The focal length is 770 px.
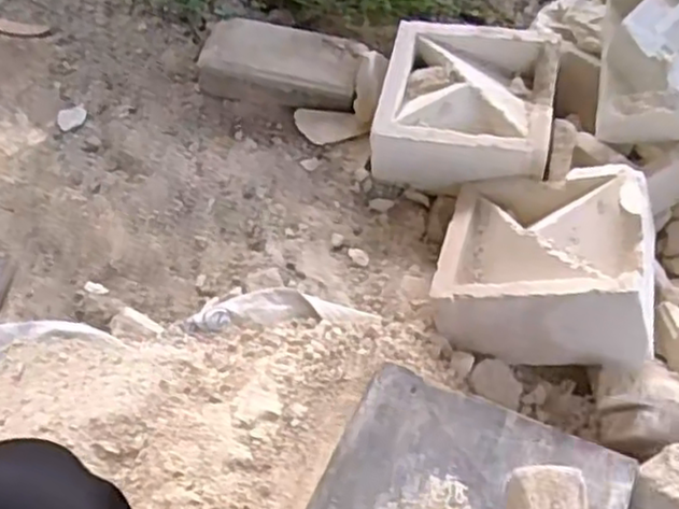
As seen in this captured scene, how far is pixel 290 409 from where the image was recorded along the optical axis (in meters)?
0.712

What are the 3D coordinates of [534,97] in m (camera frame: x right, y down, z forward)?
(0.241, -0.195, 0.964)

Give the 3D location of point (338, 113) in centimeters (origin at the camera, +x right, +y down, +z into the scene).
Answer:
(-0.2, -18.2, 99.6)

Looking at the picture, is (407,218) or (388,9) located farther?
(388,9)

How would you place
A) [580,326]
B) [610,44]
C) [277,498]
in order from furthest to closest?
[610,44] → [580,326] → [277,498]

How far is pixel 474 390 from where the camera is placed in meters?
0.772

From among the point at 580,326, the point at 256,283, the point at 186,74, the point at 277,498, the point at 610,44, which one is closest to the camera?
the point at 277,498

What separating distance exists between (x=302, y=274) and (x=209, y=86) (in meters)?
0.319

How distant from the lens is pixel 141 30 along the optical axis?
1.112 meters

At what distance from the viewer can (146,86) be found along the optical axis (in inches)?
40.88

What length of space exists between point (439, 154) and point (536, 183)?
0.114 m

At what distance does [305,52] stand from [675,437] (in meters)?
0.632

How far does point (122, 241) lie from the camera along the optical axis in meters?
0.886

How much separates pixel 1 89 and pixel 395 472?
738mm

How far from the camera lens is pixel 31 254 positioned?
2.846 feet

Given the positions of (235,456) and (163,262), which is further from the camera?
(163,262)

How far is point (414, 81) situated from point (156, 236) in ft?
1.197

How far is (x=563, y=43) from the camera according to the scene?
984 millimetres

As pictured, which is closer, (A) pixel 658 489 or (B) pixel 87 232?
(A) pixel 658 489

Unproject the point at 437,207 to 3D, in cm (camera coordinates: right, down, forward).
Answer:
(11.8, -5.7, 93.9)

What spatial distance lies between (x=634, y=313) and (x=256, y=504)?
0.374 meters

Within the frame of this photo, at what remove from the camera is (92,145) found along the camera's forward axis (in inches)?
38.27

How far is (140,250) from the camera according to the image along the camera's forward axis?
87.9 cm
